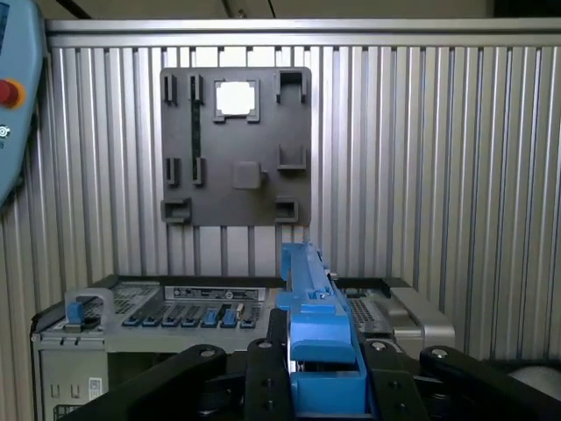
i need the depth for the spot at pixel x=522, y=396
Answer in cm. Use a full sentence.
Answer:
The distance between the lens and the spot at pixel x=522, y=396 is 8.9 cm.
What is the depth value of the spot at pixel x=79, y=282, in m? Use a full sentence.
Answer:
Measured from the camera, the spot at pixel x=79, y=282 is 0.499 m away.
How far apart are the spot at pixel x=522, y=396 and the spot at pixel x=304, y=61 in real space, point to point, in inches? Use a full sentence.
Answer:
In the real scene, the spot at pixel x=522, y=396 and the spot at pixel x=304, y=61 are separated by 18.8 in, point to point.
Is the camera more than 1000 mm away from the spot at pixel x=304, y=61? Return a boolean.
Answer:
False
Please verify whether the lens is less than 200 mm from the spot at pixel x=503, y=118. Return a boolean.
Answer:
False
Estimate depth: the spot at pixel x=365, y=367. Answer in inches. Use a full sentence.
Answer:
The spot at pixel x=365, y=367 is at a depth of 4.1 in.
